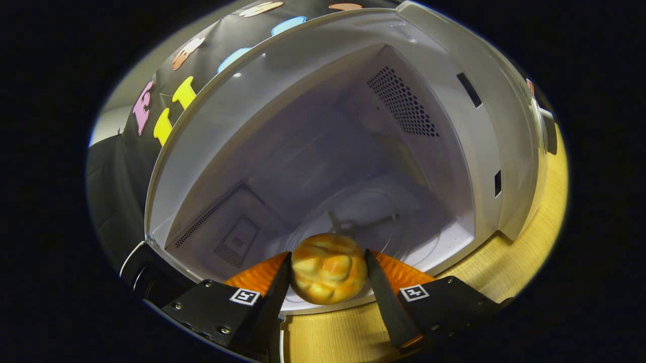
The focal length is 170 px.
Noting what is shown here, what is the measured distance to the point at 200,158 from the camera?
2.42 inches

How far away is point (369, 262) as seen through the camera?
0.397ft

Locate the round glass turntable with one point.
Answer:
(383,212)

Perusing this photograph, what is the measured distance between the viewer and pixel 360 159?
29.0 centimetres

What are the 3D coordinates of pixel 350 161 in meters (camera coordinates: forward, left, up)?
(0.294, -0.042, 0.056)

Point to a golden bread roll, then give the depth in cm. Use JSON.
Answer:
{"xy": [329, 268], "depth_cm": 10.5}

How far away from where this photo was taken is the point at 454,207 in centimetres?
11.8

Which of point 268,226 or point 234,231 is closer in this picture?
point 234,231

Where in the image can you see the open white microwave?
(509, 126)

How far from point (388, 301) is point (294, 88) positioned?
0.437 ft

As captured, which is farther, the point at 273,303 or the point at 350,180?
the point at 350,180

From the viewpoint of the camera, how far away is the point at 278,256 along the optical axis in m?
0.125

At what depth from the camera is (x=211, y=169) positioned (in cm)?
7.2

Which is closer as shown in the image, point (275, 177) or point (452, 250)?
point (452, 250)

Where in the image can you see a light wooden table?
(509, 267)

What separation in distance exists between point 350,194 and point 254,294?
0.859ft

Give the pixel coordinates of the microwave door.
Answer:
[146, 275]

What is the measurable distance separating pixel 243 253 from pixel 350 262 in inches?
8.52

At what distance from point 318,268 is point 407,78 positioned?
0.493ft

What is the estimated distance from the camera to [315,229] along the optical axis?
29.0 cm

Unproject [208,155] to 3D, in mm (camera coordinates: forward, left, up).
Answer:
(61, 56, 18)

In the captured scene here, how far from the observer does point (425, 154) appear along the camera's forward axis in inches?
4.61
